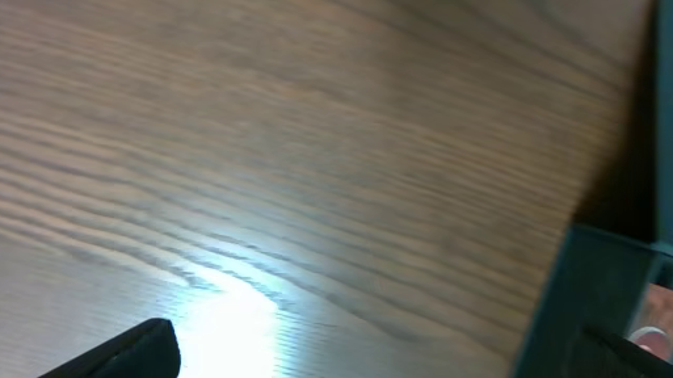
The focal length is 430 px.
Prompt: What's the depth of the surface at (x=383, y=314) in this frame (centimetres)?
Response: 28.5

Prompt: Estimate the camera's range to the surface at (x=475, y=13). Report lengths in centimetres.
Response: 26.3

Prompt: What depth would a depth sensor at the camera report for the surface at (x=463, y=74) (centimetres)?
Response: 26.7

